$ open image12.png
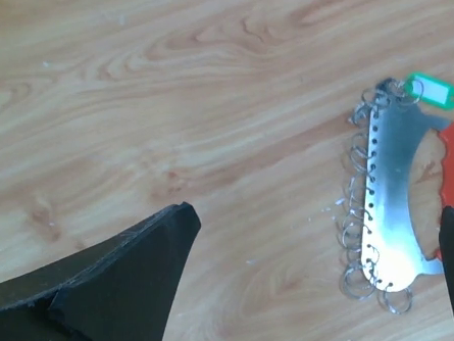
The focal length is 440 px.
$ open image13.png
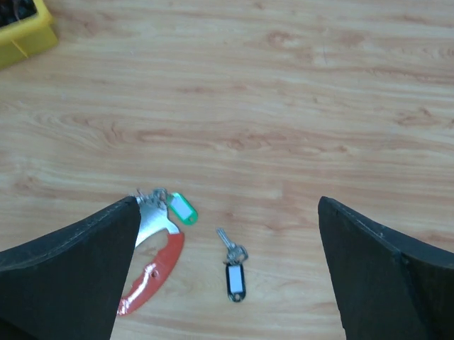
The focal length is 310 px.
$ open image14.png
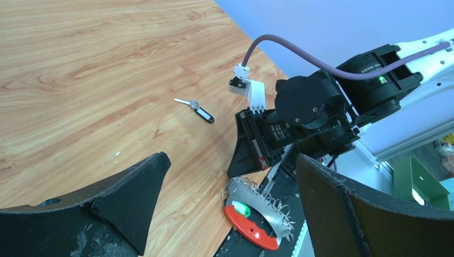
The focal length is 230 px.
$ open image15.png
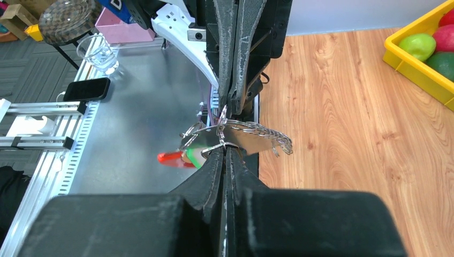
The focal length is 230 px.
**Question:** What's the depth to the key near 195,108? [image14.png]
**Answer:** 471 mm

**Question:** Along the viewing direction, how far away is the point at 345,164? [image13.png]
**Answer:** 416 mm

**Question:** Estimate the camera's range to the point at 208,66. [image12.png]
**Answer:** 350 mm

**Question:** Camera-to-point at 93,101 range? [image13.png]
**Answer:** 452 mm

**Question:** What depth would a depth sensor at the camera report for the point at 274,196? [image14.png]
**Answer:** 465 mm

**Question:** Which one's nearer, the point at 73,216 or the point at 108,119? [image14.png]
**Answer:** the point at 73,216

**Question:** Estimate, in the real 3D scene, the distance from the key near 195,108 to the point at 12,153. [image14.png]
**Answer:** 282 mm

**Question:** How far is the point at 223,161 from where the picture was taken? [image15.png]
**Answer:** 123 mm

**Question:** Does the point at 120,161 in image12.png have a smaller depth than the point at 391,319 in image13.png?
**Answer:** no

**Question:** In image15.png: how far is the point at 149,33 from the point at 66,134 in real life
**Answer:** 391 mm

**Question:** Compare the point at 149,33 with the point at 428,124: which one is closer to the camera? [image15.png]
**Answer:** the point at 428,124

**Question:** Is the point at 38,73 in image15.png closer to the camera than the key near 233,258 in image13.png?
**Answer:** no

